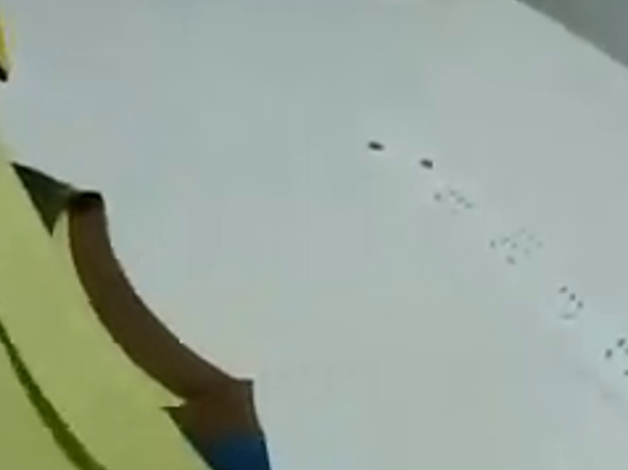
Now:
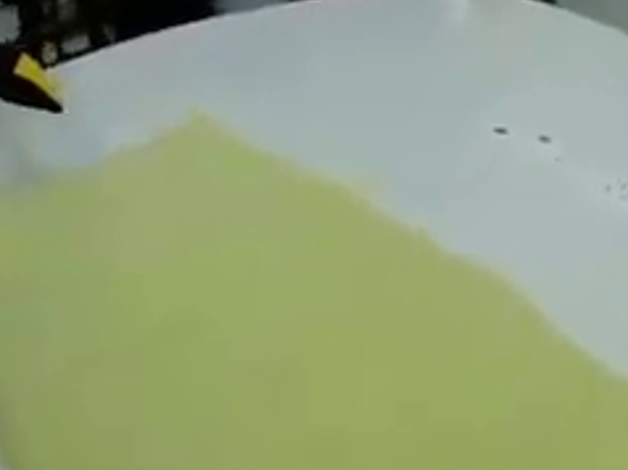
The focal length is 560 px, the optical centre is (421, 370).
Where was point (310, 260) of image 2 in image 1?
[53, 329]
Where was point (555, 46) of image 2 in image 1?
[492, 40]
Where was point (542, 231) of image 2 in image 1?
[380, 306]
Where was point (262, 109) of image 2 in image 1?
[100, 81]
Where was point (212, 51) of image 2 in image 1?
out of view
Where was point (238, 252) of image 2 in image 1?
out of view
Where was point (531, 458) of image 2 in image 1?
out of view
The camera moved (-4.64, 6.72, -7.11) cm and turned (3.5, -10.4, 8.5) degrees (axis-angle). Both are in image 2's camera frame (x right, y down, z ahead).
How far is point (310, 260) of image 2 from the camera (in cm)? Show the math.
Same point in image 1: (53, 329)
Lens distortion: too large to triangulate
Depth: about 26.3 cm
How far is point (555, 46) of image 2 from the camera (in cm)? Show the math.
Same point in image 1: (492, 40)
Lens distortion: too large to triangulate
Depth: about 61.7 cm
